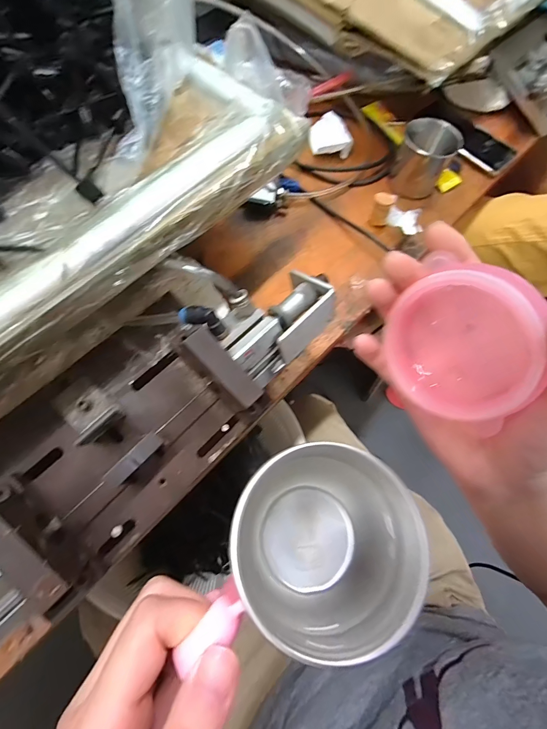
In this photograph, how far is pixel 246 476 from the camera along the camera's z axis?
0.587m

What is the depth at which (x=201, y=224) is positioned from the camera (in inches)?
10.87

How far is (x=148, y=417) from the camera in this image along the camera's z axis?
299mm

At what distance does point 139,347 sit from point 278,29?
0.575 metres

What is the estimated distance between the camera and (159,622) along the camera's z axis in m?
0.125

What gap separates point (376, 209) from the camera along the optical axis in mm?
446

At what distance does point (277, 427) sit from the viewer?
552 mm

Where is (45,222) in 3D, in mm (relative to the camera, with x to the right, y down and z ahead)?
(-169, -105, 250)

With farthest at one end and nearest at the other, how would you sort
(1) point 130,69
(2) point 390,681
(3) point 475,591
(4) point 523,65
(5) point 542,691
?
(4) point 523,65 > (3) point 475,591 > (2) point 390,681 > (1) point 130,69 > (5) point 542,691

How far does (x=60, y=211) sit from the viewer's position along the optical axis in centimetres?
25.7

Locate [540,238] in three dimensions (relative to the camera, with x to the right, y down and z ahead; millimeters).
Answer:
(446, -210, 566)

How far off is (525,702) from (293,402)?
40.6 cm

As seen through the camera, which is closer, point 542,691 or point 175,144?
point 542,691

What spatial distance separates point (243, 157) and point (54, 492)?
314mm

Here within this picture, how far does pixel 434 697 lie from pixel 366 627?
0.408ft

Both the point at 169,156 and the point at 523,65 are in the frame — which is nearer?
the point at 169,156

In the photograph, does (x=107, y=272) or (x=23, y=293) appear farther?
(x=107, y=272)

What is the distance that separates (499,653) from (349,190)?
506 mm

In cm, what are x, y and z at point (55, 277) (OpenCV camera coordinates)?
(-14.3, -5.7, 22.2)

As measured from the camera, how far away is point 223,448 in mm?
317

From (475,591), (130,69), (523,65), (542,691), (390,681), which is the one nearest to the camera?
(542,691)

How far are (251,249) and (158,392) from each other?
223 millimetres

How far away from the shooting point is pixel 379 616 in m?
0.147
